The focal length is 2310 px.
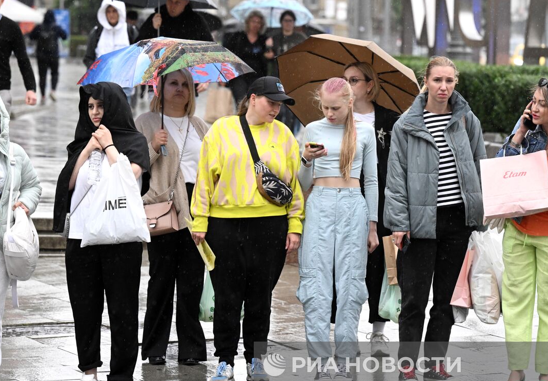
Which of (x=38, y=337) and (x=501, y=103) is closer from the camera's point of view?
(x=38, y=337)

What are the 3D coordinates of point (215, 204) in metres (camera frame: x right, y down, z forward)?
(-0.34, 0.08, 13.55)

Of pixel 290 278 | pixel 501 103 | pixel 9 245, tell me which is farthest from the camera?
pixel 501 103

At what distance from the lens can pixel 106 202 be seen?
12594mm

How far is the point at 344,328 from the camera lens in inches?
544

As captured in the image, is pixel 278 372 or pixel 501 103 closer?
pixel 278 372

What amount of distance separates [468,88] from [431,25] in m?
28.3

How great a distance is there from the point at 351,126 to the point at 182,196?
125 cm

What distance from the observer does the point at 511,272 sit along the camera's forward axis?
45.8 feet

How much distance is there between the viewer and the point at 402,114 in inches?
558

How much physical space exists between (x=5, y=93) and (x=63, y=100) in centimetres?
4098

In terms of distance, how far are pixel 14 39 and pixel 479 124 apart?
28.3 feet

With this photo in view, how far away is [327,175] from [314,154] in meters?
0.37

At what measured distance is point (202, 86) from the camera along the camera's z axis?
18392 millimetres

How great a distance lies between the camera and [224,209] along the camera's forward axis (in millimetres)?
13537

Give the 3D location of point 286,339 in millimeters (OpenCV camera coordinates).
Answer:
(90, 1040, 16104)

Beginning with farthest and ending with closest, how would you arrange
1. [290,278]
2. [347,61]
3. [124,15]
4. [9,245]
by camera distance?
[124,15] > [290,278] > [347,61] > [9,245]

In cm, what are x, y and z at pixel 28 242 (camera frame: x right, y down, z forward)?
(-135, 29, 1266)

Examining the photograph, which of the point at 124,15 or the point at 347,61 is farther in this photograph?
the point at 124,15

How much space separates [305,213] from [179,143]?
1099mm

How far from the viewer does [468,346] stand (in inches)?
626

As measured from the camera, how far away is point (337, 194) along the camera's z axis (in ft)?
45.2

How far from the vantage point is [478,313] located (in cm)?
1416
